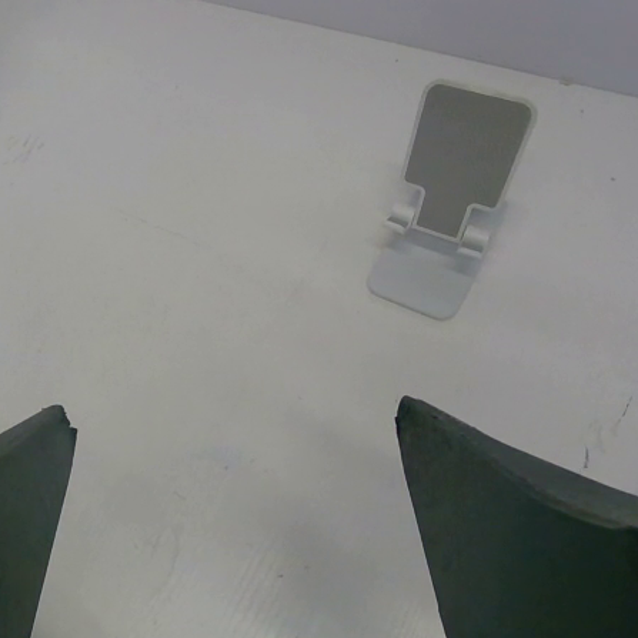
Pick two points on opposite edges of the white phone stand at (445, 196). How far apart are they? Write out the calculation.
Actual span: about 14.3 cm
Edge pixels: (405, 305), (484, 93)
Span in the image = sqrt((484 - 405)^2 + (305 - 93)^2) = 226 px
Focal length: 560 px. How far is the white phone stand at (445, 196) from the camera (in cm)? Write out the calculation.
Distance from the camera = focal length * actual span / span in the image = 560 * 14.3 / 226 = 35.4 cm
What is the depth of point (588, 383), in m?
0.351
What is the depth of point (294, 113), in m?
0.489
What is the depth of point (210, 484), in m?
0.376
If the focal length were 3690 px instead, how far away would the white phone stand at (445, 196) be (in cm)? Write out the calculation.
Distance from the camera = focal length * actual span / span in the image = 3690 * 14.3 / 226 = 233.5 cm
